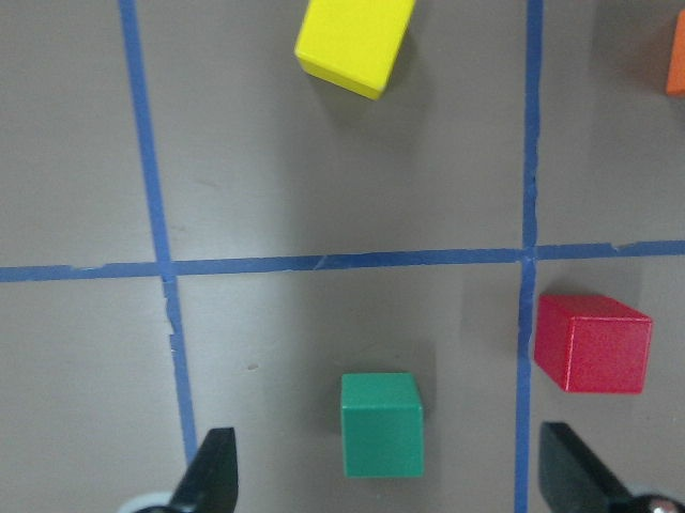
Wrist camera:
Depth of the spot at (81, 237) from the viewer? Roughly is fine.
33 centimeters from the camera.

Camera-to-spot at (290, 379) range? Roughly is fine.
Maybe 35 centimeters.

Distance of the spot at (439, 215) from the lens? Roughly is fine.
Estimated at 32 centimeters.

